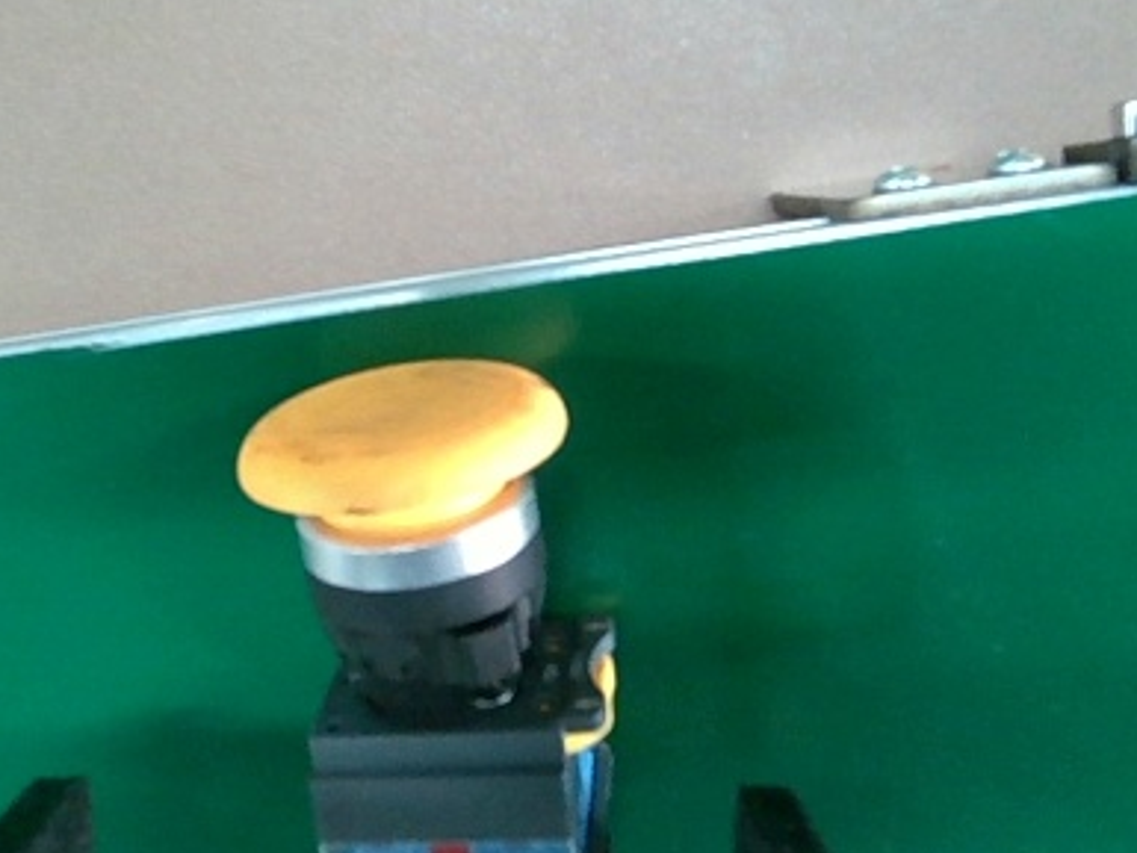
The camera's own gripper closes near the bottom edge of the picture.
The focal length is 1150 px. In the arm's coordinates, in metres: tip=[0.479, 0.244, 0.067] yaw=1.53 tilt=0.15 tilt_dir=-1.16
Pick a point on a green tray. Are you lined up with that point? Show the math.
Green tray: pixel (1002, 532)
Spot straight below the gripper: (425, 819)
Gap right in the picture: about 0.078 m
Gap up in the picture: about 0.044 m
Picture right, in the arm's axes = (cos(yaw), sin(yaw)) = (cos(1.53), sin(1.53)) = (0.041, 0.999)
Picture up, in the arm's axes = (-sin(yaw), cos(yaw)) = (-0.999, 0.041)
Move = gap right * picture right + gap up * picture up = 0.078 * (0.041, 0.999) + 0.044 * (-0.999, 0.041) = (-0.041, 0.080) m
Target = tip + move = (0.479, 0.244) + (-0.041, 0.080) = (0.438, 0.324) m
Length of the move = sqrt((-0.041)^2 + 0.080^2) = 0.090 m
Lined up (within 0.02 m)? 0.090 >= 0.02, so no
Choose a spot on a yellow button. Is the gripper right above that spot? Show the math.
Yellow button: pixel (406, 450)
Spot straight below the gripper: (425, 819)
Gap right in the picture: about 0.004 m
Gap up in the picture: about 0.059 m
Picture right, in the arm's axes = (cos(yaw), sin(yaw)) = (cos(1.53), sin(1.53)) = (0.041, 0.999)
Picture up, in the arm's axes = (-sin(yaw), cos(yaw)) = (-0.999, 0.041)
Move = gap right * picture right + gap up * picture up = 0.004 * (0.041, 0.999) + 0.059 * (-0.999, 0.041) = (-0.059, 0.006) m
Target = tip + move = (0.479, 0.244) + (-0.059, 0.006) = (0.420, 0.250) m
Length of the move = sqrt((-0.059)^2 + 0.006^2) = 0.059 m
Lined up (within 0.02 m)? 0.059 >= 0.02, so no
